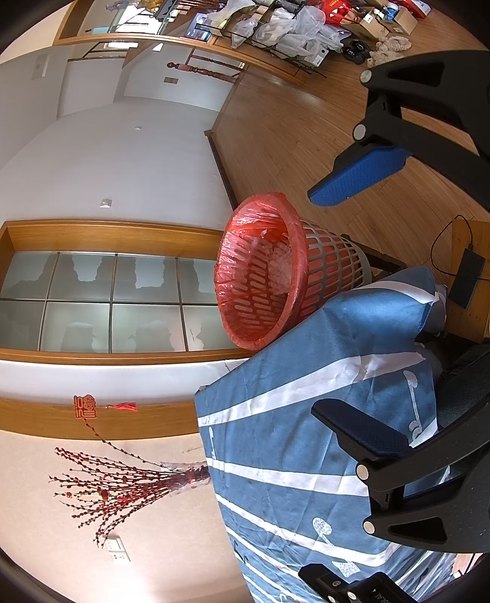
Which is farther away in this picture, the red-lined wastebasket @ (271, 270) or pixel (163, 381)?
pixel (163, 381)
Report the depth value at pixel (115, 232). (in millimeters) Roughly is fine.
1416 mm
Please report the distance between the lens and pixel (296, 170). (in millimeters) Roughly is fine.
1368 mm
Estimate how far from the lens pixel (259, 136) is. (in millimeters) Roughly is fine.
1803 mm
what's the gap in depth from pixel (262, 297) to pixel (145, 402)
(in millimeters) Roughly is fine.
390 mm
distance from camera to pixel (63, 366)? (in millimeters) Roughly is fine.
824 mm
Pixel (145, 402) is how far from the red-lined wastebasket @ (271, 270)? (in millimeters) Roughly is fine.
841 mm
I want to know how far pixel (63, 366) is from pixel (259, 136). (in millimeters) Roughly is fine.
2335 mm
